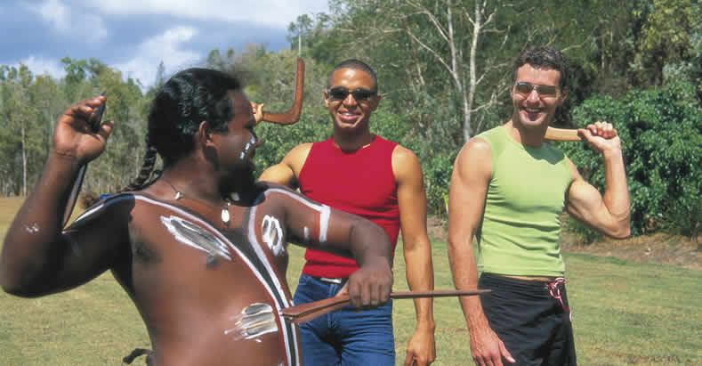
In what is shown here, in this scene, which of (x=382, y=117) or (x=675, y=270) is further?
(x=382, y=117)

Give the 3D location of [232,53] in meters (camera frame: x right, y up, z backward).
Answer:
(-0.40, 0.44, -2.39)

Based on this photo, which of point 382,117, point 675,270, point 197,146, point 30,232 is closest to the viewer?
point 30,232

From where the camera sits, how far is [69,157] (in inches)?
63.0

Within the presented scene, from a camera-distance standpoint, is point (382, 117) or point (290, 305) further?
point (382, 117)

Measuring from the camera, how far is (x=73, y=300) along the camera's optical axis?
11.4 meters

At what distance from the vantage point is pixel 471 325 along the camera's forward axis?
3.41 metres

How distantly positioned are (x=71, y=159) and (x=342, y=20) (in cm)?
3147

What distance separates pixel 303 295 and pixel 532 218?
1260 millimetres

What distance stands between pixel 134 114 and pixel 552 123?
48.8 m

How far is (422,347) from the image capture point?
12.0 feet

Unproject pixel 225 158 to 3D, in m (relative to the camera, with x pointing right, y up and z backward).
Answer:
(-0.36, 0.07, -2.03)

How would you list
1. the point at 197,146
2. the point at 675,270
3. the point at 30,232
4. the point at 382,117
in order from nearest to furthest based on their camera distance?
the point at 30,232 < the point at 197,146 < the point at 675,270 < the point at 382,117

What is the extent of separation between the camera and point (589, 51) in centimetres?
2631

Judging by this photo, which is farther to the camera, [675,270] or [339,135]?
[675,270]

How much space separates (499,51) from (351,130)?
27.9 m

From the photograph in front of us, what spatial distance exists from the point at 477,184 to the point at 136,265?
2.04 metres

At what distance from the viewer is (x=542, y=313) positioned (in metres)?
3.52

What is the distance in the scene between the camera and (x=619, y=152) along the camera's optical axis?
3.89 m

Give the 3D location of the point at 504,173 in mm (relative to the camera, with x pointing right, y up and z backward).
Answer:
(778, 49, -3545)

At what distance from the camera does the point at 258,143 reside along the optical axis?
2107 millimetres

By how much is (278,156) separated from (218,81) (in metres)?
28.0

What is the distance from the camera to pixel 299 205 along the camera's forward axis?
88.8 inches
